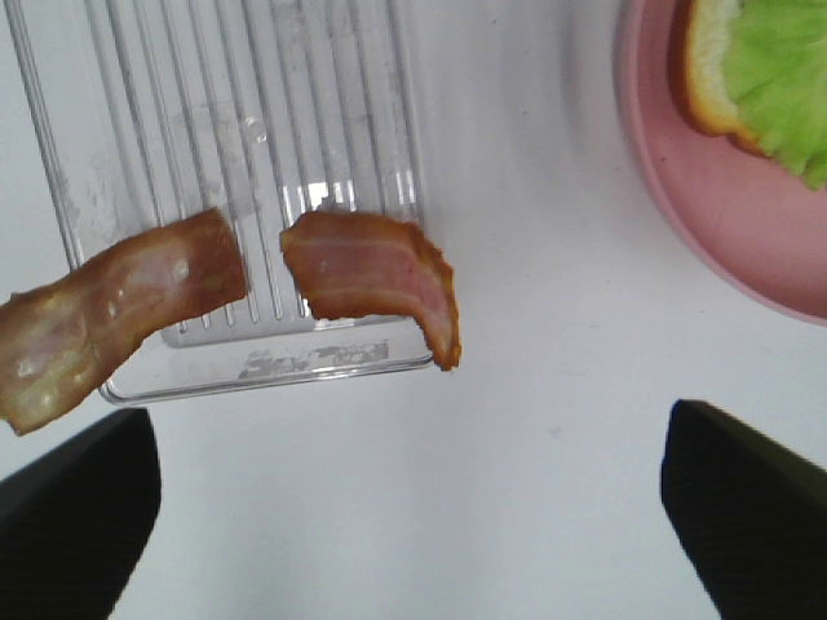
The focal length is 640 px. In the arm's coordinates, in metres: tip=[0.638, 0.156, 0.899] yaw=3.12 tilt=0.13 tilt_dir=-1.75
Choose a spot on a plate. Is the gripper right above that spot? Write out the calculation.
Plate: at (742, 212)
Spot straight below the gripper: (397, 269)
Gap right in the image ~ 0.148 m
Gap up in the image ~ 0.026 m
Image right, in the arm's axes = (cos(yaw), sin(yaw)) = (cos(3.12), sin(3.12)) = (-1.000, 0.022)
Image up, in the arm's axes = (-sin(yaw), cos(yaw)) = (-0.022, -1.000)
Move = gap right * image right + gap up * image up = 0.148 * (-1.000, 0.022) + 0.026 * (-0.022, -1.000) = (-0.149, -0.023) m
Goal = tip + move = (0.638, 0.156) + (-0.149, -0.023) = (0.489, 0.133) m
Distance to move = sqrt((-0.149)**2 + (-0.023)**2) = 0.151 m
Lined up (within 0.02 m)? 0.151 >= 0.02, so no
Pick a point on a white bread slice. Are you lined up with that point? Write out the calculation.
White bread slice: at (713, 113)
Spot straight below the gripper: (397, 269)
Gap right in the image ~ 0.124 m
Gap up in the image ~ 0.067 m
Image right, in the arm's axes = (cos(yaw), sin(yaw)) = (cos(3.12), sin(3.12)) = (-1.000, 0.022)
Image up, in the arm's axes = (-sin(yaw), cos(yaw)) = (-0.022, -1.000)
Move = gap right * image right + gap up * image up = 0.124 * (-1.000, 0.022) + 0.067 * (-0.022, -1.000) = (-0.125, -0.064) m
Goal = tip + move = (0.638, 0.156) + (-0.125, -0.064) = (0.513, 0.092) m
Distance to move = sqrt((-0.125)**2 + (-0.064)**2) = 0.140 m
Lined up (within 0.02 m)? 0.140 >= 0.02, so no
